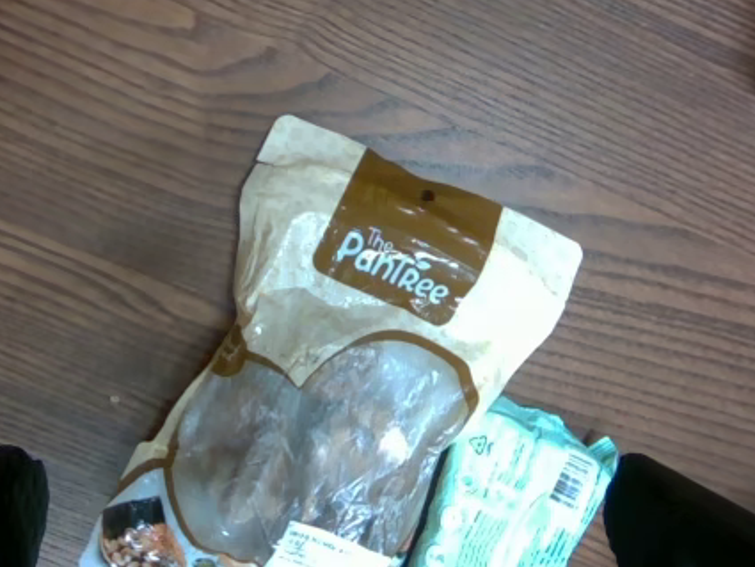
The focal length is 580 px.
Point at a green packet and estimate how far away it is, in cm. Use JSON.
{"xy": [523, 480], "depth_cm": 26.9}
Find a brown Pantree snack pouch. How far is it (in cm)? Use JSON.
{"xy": [400, 281], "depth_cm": 25.1}
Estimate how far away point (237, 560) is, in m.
0.251
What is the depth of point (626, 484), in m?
0.090
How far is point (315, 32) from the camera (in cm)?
27.1
